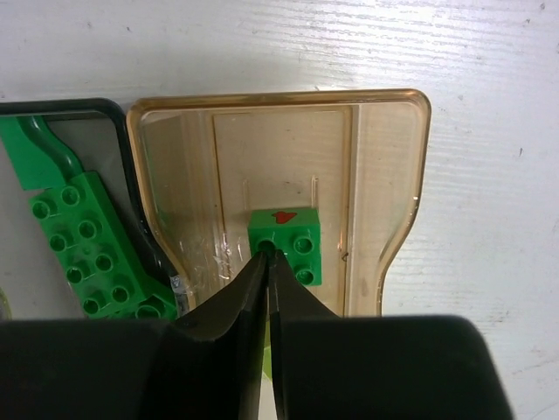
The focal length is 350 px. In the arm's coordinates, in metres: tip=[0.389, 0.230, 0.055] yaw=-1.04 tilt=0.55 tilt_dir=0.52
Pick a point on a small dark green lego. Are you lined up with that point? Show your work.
Small dark green lego: pixel (290, 231)
Going straight down, the gripper lands at: (270, 233)
Gap right in the picture ≈ 0.008 m
Gap up in the picture ≈ 0.012 m
Picture right, in the arm's axes = (cos(yaw), sin(yaw)) = (cos(-1.04), sin(-1.04)) = (0.506, -0.862)
Picture up, in the arm's axes = (-sin(yaw), cos(yaw)) = (0.862, 0.506)
Move = gap right · picture right + gap up · picture up = 0.008 · (0.506, -0.862) + 0.012 · (0.862, 0.506) = (0.014, -0.001) m
New position = tip + move = (0.389, 0.230) + (0.014, -0.001) = (0.403, 0.229) m
Distance to move = √(0.014² + (-0.001)²) = 0.014 m
Lined up (within 0.02 m)? 0.014 < 0.02, so yes
